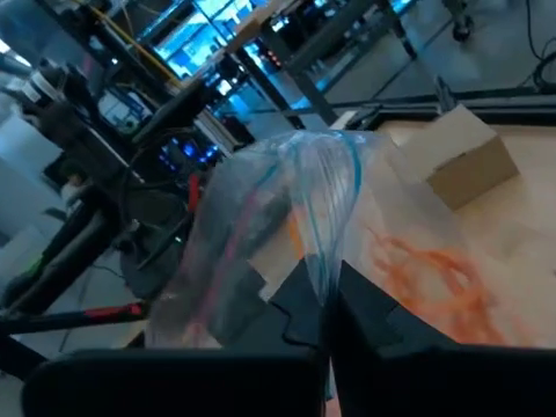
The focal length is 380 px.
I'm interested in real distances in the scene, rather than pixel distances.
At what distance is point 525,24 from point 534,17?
0.173 feet

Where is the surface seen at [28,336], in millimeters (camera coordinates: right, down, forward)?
(-417, 214, 627)

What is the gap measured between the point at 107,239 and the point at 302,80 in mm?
1598

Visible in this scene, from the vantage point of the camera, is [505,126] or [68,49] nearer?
[505,126]

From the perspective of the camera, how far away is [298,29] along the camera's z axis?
7.470ft

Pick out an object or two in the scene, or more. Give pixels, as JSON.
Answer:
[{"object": "clear plastic bag", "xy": [256, 220]}]

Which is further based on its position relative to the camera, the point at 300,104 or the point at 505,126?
the point at 300,104

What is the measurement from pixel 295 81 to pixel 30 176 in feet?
13.626

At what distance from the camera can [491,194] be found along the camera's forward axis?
38.8cm

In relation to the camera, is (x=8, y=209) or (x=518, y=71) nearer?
(x=518, y=71)

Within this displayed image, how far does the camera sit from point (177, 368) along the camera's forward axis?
35 mm

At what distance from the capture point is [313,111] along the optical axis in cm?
243.1

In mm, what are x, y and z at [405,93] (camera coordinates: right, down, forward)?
(883, -794, 2575)

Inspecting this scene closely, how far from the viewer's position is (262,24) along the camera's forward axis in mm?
2039

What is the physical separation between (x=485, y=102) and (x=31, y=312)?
1.012 metres

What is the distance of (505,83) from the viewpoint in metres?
1.826

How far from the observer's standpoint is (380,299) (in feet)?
0.247

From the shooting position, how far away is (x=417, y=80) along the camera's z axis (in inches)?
102.18
